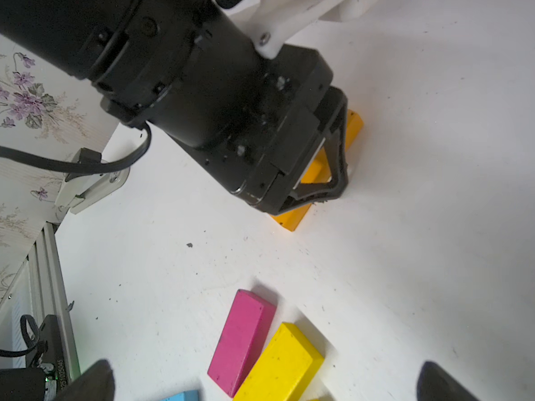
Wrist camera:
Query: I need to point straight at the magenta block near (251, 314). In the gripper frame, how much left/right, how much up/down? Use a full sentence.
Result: It's 0.005 metres left and 0.069 metres down in the gripper's frame.
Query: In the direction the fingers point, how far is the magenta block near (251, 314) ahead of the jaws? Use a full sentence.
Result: The forward distance from the fingertips along the tool axis to the magenta block near (251, 314) is 0.093 metres.
